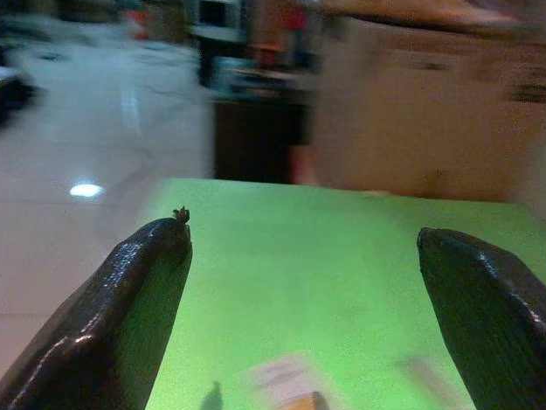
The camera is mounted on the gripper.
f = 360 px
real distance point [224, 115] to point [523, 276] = 85.8 cm
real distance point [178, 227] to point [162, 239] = 1.2 cm
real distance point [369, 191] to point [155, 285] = 55.5 cm
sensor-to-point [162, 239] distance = 8.2 cm
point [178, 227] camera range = 9.4 cm
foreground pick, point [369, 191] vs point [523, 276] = point [523, 276]
